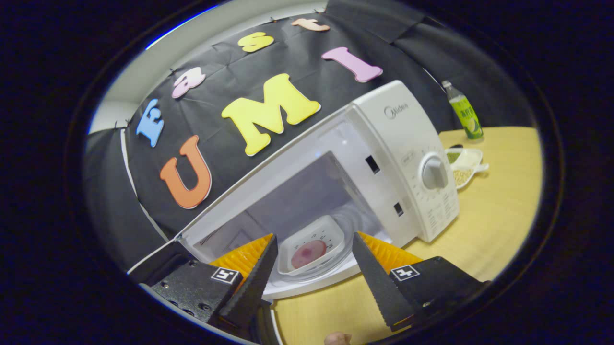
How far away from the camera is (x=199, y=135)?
493 millimetres

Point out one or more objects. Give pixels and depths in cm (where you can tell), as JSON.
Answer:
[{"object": "dish", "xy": [312, 245]}, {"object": "microwave", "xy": [403, 158], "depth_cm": 12.8}]

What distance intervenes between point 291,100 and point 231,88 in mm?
294

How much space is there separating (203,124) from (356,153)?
0.628 metres

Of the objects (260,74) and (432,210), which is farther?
(260,74)

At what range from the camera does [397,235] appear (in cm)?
17.9

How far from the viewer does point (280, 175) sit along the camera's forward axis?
0.523ft

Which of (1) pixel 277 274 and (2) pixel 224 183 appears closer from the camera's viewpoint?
(1) pixel 277 274

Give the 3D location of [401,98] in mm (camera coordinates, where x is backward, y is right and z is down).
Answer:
(-115, 94, -89)

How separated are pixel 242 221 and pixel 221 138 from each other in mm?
361

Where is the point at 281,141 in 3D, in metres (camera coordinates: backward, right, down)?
(-0.521, -0.094, -0.137)

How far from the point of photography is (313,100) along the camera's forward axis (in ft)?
1.656

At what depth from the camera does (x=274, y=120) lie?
51.4cm

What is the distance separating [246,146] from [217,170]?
15.8 cm

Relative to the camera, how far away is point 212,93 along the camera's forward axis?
19.39 inches

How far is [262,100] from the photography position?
1.674 ft

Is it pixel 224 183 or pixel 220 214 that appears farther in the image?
pixel 224 183

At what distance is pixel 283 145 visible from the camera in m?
0.522
